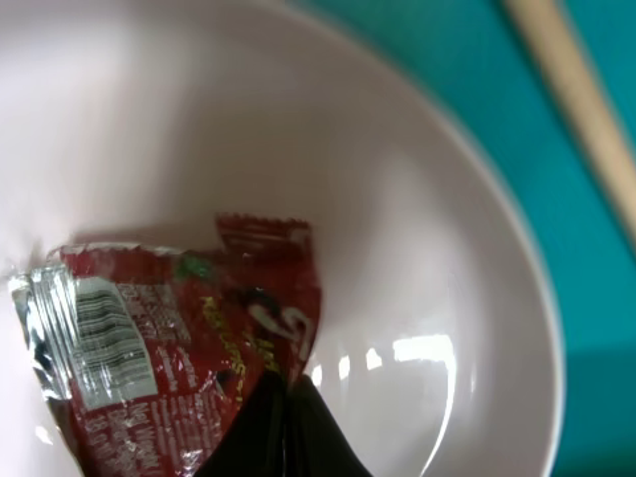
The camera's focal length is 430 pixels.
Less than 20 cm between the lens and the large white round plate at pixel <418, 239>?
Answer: Yes
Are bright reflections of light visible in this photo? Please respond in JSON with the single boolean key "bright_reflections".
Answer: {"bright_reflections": true}
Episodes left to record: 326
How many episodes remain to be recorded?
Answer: There are 326 episodes left to record.
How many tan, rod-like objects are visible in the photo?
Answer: There is one tan, rod-like object visible.
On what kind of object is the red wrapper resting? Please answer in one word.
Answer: Plate
